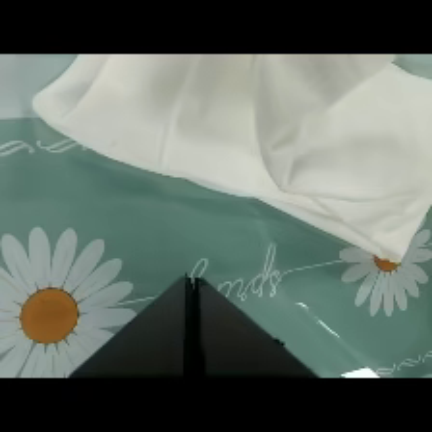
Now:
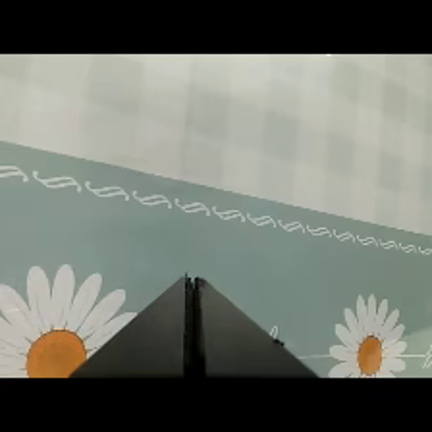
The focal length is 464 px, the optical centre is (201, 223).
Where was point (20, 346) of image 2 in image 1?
[11, 309]
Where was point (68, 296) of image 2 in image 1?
[46, 256]
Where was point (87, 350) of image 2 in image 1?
[78, 302]
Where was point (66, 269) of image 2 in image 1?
[38, 232]
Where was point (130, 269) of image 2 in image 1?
[103, 219]
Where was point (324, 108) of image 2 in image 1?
out of view
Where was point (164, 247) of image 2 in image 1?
[136, 191]
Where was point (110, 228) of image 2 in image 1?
[74, 184]
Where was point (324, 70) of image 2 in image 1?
out of view
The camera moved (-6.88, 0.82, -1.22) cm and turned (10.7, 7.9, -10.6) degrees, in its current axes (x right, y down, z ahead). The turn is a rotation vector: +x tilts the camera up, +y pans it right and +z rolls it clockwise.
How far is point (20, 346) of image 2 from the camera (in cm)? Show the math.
In image 1: (11, 309)
Lens distortion: small
Corrected for the turn = (11, 309) rotated by (-10.7, -7.9, 10.6) degrees = (-104, 364)
Disparity in x = -104 − 20 = -124 px
Pixels from centre = -104 − 201 = -305 px
Depth = (focal length × move right − pixels from centre × move ahead) / disparity = (464 × (-6.88) − (-305) × (-1.22)) / (-124) = (-3192.32 − 372.1) / (-124) = -3564.42 / (-124) = 28.7 cm
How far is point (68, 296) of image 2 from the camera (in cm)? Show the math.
In image 1: (46, 256)
Lens distortion: small
Corrected for the turn = (46, 256) rotated by (-10.7, -7.9, 10.6) degrees = (-46, 311)
Disparity in x = -46 − 68 = -114 px
Pixels from centre = -46 − 201 = -247 px
Depth = (focal length × move right − pixels from centre × move ahead) / disparity = (464 × (-6.88) − (-247) × (-1.22)) / (-114) = (-3192.32 − 301.34) / (-114) = -3493.66 / (-114) = 30.6 cm
